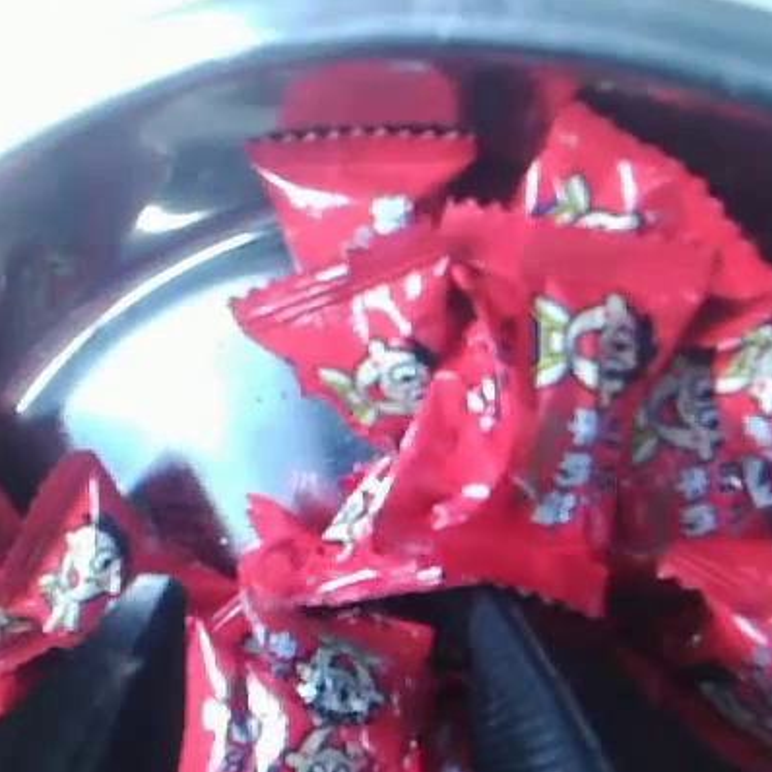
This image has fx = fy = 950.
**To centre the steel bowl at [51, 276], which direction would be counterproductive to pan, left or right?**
right

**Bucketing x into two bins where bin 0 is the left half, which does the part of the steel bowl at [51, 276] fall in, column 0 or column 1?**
column 0

